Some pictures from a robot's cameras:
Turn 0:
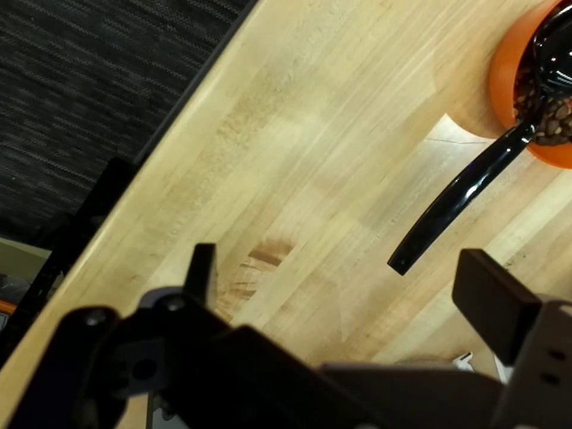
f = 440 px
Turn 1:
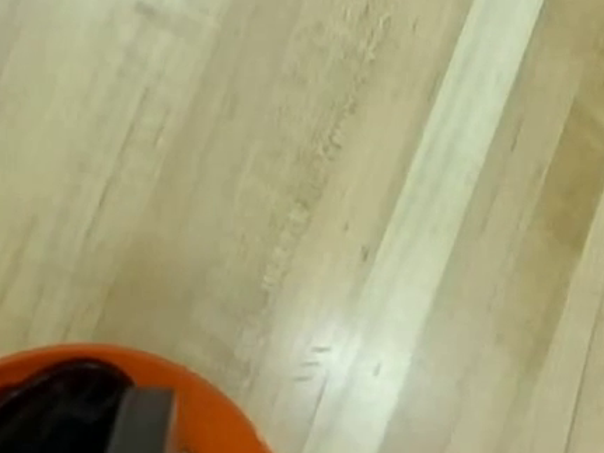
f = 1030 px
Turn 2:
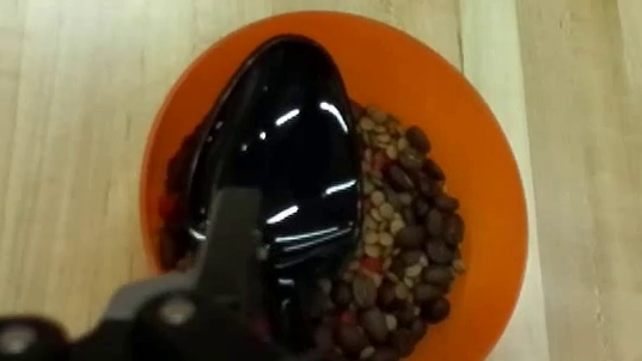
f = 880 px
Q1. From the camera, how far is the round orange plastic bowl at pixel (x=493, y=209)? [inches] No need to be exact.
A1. I'd estimate 11 inches.

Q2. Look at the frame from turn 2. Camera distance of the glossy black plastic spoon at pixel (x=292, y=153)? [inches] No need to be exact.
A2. About 10 inches.

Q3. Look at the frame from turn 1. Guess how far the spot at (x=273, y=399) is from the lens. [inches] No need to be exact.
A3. Estimated at 13 inches.

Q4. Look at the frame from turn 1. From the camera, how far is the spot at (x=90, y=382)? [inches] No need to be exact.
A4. It's roughly 10 inches from the lens.

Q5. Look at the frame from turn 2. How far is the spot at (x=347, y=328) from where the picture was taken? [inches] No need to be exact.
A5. I'd estimate 11 inches.

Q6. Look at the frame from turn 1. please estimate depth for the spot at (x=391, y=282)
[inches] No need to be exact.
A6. 13 inches.

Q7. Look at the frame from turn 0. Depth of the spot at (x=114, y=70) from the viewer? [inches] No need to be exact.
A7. That's 47 inches.

